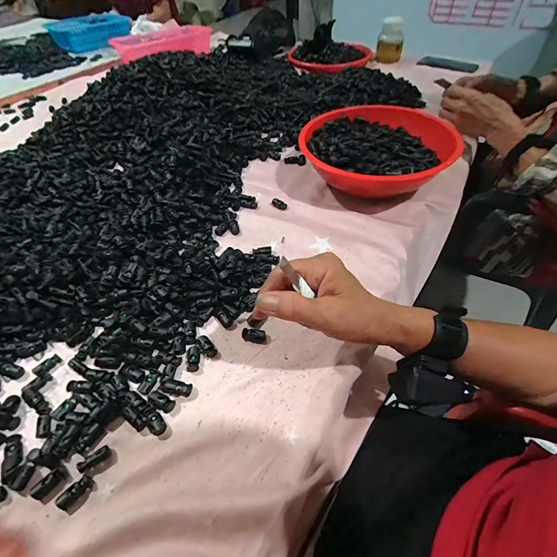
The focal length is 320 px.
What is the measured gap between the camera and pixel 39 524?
10.51 inches

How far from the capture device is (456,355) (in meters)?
0.303

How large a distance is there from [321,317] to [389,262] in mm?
213

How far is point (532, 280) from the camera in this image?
60.6cm

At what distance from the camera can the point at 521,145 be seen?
20.05 inches

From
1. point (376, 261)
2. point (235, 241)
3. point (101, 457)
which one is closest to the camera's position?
point (101, 457)

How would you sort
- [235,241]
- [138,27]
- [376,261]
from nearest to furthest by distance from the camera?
1. [376,261]
2. [235,241]
3. [138,27]

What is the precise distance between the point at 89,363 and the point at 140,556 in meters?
0.195

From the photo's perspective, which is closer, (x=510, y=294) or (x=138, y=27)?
(x=510, y=294)

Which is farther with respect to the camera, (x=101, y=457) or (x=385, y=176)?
(x=385, y=176)

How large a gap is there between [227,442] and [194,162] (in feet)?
1.456

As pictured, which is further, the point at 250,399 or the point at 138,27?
the point at 138,27

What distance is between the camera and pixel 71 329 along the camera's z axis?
38.4 centimetres

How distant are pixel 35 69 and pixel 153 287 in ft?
3.702

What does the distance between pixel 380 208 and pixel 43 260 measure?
0.477 meters

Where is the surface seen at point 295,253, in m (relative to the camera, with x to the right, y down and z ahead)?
(0.024, -0.036, 0.457)

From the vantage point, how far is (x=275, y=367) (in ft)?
1.140

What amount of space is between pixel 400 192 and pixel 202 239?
0.305 m

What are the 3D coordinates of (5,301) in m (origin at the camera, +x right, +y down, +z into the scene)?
(-0.326, 0.027, 0.386)

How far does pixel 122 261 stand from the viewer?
42.3 centimetres

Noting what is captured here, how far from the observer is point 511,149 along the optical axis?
53.3 centimetres

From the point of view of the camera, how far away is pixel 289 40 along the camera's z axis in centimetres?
108.5

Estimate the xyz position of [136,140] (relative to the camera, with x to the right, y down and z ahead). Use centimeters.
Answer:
(-28.2, -27.4, 64.0)
